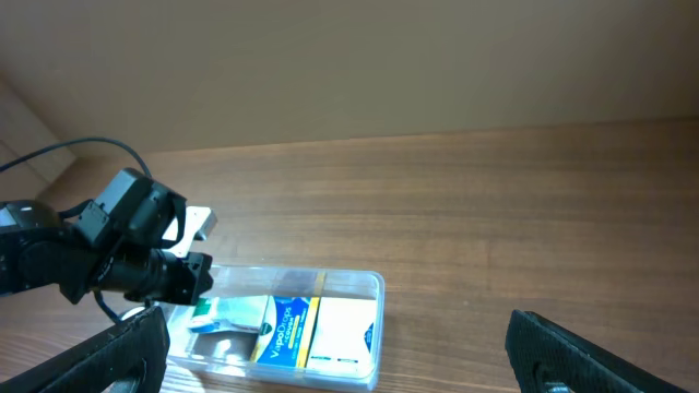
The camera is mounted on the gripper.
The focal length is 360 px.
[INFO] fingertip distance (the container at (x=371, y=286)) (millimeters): 386
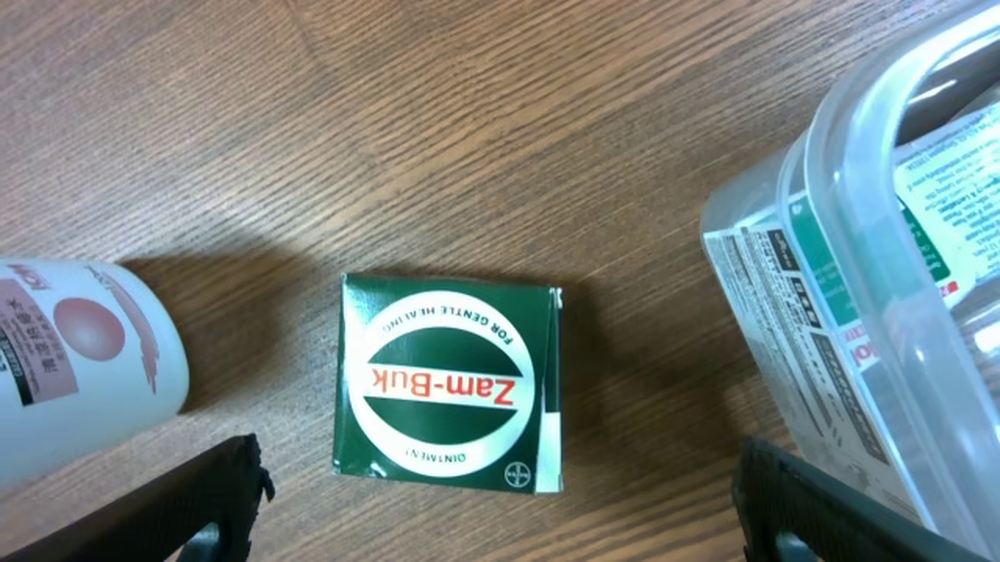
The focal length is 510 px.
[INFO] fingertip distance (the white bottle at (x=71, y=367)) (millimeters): 123
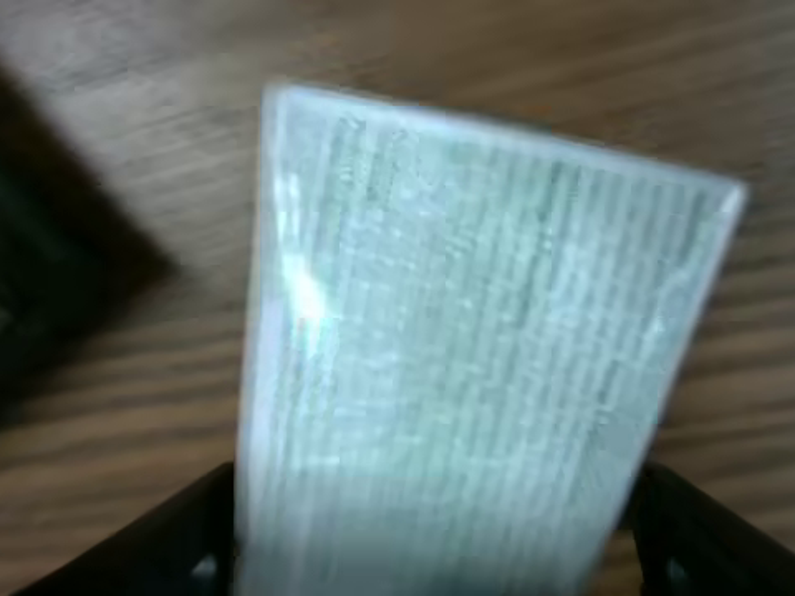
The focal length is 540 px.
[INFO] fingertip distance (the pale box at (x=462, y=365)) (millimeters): 30
